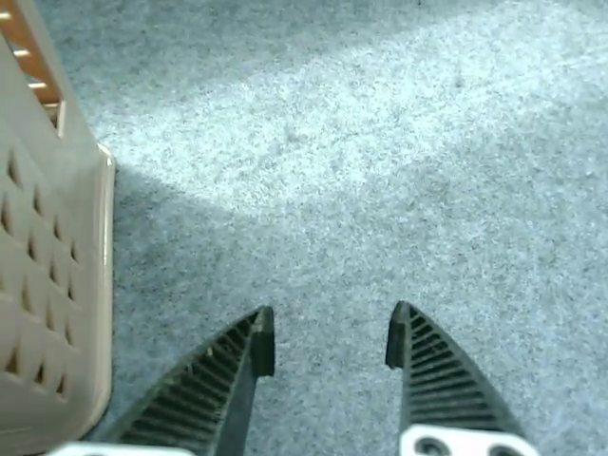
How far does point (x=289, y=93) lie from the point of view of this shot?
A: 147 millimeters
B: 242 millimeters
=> B
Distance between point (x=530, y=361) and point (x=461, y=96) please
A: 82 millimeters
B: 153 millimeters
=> B
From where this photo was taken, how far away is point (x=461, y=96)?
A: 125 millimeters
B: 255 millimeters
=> B
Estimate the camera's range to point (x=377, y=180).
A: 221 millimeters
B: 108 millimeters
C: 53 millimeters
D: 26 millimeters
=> A
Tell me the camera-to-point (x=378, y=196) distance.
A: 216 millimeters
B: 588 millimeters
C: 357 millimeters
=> A
